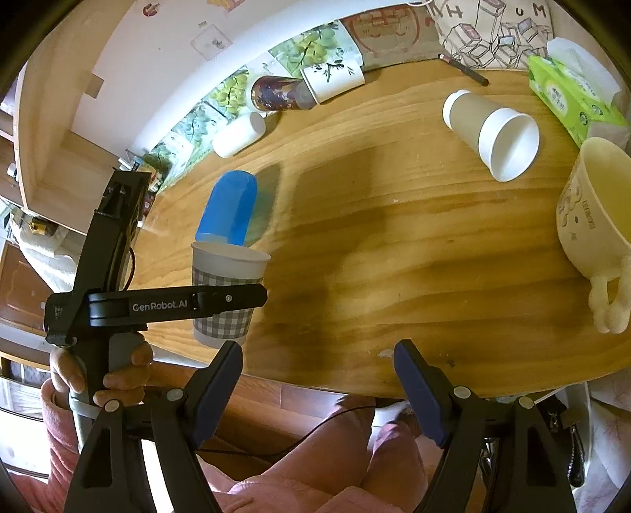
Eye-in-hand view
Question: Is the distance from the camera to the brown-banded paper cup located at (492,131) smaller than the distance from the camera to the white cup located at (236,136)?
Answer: Yep

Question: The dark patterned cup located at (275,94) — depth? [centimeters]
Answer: 30.9 cm

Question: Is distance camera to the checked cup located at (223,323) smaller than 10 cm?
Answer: Nope

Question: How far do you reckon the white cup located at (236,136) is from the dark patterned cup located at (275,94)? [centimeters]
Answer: 10.1 cm

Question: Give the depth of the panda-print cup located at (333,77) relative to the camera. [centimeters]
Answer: 26.6 cm

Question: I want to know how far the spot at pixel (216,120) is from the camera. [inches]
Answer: 19.3 in

